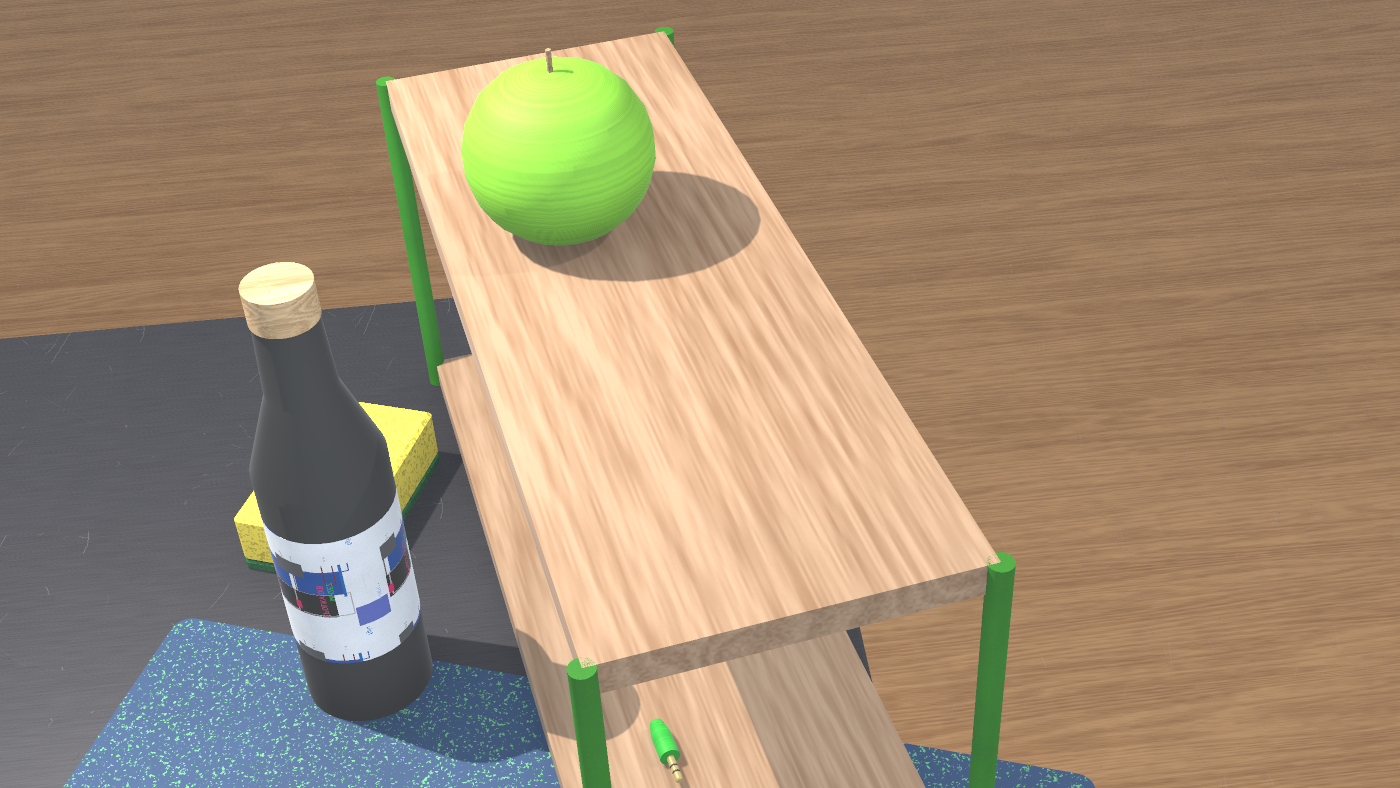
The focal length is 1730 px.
[request] Please identify which of the bottle at (330,511) and point (1368,581) is nearest the camera.
[reply] the bottle at (330,511)
[request] Please identify which of the plug at (665,747) and point (1140,6) is nearest the camera.
[reply] the plug at (665,747)
[request] Please identify which of point (323,675) and point (898,621) is nearest the camera.
[reply] point (323,675)
